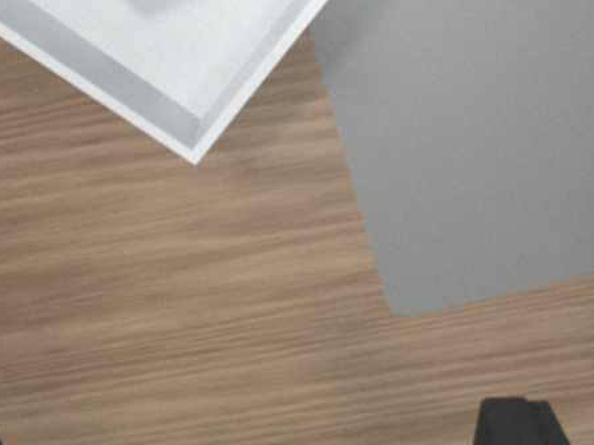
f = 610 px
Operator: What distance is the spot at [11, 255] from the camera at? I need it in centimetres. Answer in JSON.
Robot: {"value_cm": 25.8}
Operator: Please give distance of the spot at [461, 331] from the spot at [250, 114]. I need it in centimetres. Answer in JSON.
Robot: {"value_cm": 14.5}
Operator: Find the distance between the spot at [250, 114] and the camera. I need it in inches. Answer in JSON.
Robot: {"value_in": 9.0}
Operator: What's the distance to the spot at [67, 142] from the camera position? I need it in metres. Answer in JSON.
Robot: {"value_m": 0.231}
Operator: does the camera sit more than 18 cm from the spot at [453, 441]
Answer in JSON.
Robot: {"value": true}
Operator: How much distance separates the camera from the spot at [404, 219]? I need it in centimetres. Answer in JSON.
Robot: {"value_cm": 25.4}
